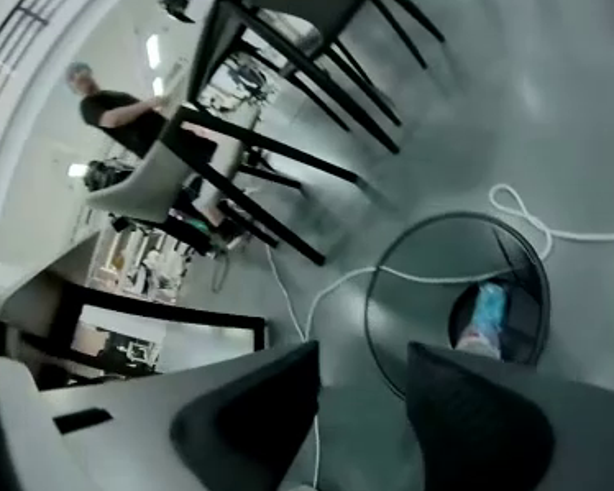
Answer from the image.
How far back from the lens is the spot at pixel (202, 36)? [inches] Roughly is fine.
about 25 inches
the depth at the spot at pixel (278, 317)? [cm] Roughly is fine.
about 105 centimeters
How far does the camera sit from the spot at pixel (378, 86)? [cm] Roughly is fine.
about 106 centimeters
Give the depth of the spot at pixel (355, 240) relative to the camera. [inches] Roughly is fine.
about 32 inches
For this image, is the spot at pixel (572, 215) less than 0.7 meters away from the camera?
yes
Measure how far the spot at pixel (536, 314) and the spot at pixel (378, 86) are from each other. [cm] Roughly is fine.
about 118 centimeters
